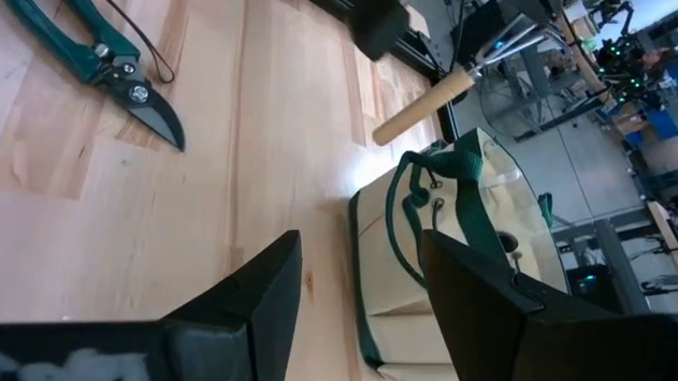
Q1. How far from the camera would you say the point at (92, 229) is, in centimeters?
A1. about 20.9 cm

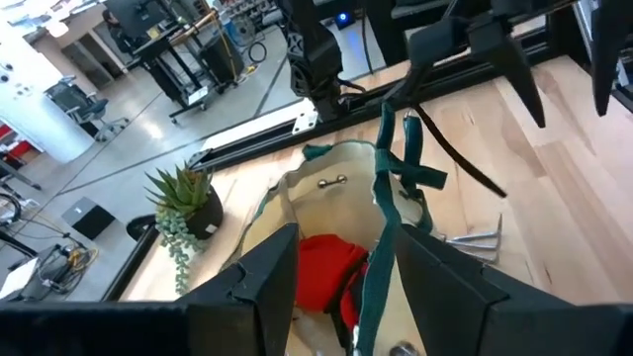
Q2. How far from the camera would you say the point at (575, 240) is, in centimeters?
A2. about 27.2 cm

